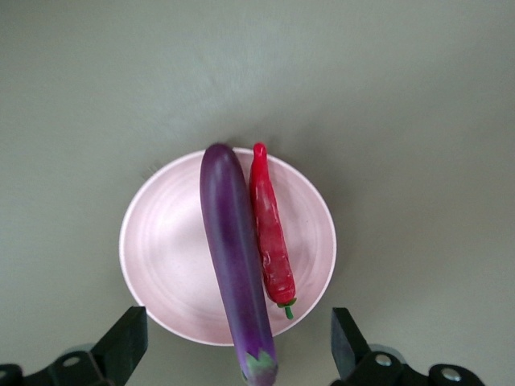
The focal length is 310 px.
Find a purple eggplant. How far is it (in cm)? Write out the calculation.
Location: (229, 224)
Edge pixels: (215, 270), (259, 261)
Span in the image = sqrt((259 - 215)^2 + (270 - 261)^2) = 45 px
Real span: about 3.9 cm
Distance from the camera = focal length * real span / span in the image = 310 * 3.9 / 45 = 26.9 cm
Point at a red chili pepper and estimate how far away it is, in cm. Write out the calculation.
Location: (278, 275)
Edge pixels: (258, 234), (281, 229)
Span in the image = sqrt((281 - 258)^2 + (234 - 229)^2) = 24 px
Real span: about 2.2 cm
Distance from the camera = focal length * real span / span in the image = 310 * 2.2 / 24 = 28.4 cm
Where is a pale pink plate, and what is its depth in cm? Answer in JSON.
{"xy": [165, 259], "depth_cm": 30.7}
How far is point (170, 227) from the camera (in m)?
0.30
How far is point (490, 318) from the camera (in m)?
0.35
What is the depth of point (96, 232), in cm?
30.2
